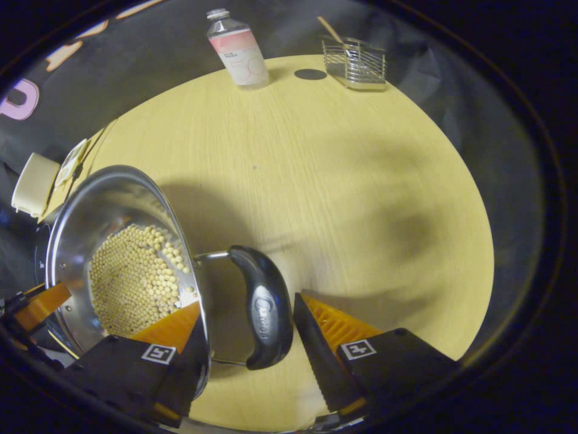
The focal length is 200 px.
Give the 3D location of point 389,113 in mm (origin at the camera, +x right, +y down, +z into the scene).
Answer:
(156, -168, 218)

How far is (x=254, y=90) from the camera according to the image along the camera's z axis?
26.1cm

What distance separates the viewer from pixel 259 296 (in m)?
0.088

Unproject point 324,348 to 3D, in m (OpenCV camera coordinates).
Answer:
(0.022, 0.072, 0.074)

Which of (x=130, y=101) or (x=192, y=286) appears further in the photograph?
(x=130, y=101)

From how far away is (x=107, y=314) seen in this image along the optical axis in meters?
0.148

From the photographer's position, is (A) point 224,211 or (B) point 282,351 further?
(A) point 224,211

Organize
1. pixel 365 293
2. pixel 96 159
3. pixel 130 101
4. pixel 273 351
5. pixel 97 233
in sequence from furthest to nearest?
pixel 130 101, pixel 96 159, pixel 97 233, pixel 365 293, pixel 273 351

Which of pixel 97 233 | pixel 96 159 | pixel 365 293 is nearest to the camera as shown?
pixel 365 293

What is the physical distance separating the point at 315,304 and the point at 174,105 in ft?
1.433

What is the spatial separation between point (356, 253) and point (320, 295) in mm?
52

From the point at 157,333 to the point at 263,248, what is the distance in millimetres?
121

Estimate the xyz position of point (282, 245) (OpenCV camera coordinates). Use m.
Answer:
(-0.006, 0.029, 0.173)

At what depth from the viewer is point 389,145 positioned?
200 mm

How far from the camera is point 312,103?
234 mm

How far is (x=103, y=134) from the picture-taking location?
0.309 m

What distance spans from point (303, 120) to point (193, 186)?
0.167 meters

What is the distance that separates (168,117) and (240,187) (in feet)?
0.826

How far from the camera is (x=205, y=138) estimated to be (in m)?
0.230

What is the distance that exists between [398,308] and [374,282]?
0.043 m

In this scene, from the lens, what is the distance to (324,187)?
7.41 inches

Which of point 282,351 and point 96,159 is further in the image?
point 96,159

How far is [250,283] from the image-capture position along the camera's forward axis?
9.2 cm
